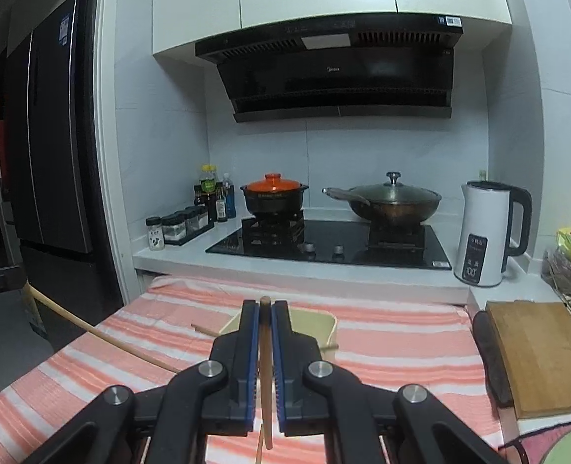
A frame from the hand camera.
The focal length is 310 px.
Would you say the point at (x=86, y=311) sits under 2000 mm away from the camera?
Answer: Yes
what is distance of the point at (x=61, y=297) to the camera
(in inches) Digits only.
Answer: 44.3
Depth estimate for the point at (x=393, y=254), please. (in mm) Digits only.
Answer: 861
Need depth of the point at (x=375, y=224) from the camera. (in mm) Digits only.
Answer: 927
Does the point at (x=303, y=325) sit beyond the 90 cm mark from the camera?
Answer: No
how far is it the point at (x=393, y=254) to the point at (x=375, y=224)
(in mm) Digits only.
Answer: 118
